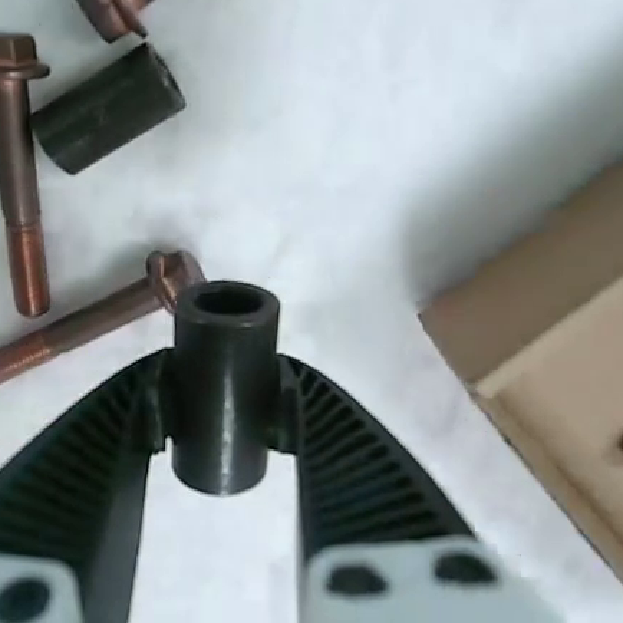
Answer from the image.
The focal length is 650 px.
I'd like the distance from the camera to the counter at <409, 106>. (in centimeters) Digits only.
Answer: 16.1
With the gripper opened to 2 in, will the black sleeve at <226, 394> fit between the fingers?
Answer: yes
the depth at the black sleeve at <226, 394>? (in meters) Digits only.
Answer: 0.116
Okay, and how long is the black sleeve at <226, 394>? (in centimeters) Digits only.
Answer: 4.1
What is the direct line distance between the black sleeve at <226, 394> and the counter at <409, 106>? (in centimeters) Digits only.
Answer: 9.0
